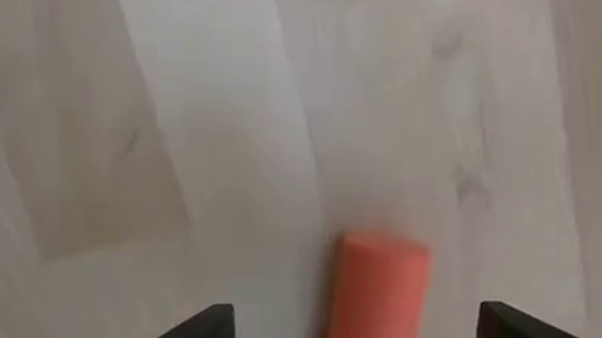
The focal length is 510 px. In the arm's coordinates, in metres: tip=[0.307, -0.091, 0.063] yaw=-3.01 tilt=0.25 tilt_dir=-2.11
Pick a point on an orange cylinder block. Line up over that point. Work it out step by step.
Orange cylinder block: pixel (377, 327)
Spot straight below the gripper: (311, 255)
Gap right in the picture: about 0.016 m
Gap up in the picture: about -0.018 m
Picture right, in the arm's axes = (cos(yaw), sin(yaw)) = (cos(-3.01), sin(-3.01)) = (-0.991, -0.131)
Picture up, in the arm's axes = (-sin(yaw), cos(yaw)) = (0.131, -0.991)
Move = gap right * picture right + gap up * picture up = 0.016 * (-0.991, -0.131) + (-0.018) * (0.131, -0.991) = (-0.018, 0.016) m
Target = tip + move = (0.307, -0.091) + (-0.018, 0.016) = (0.289, -0.075) m
Distance to move = sqrt((-0.018)^2 + 0.016^2) = 0.024 m
Lined up already (within 0.02 m)? 0.024 >= 0.02, so no
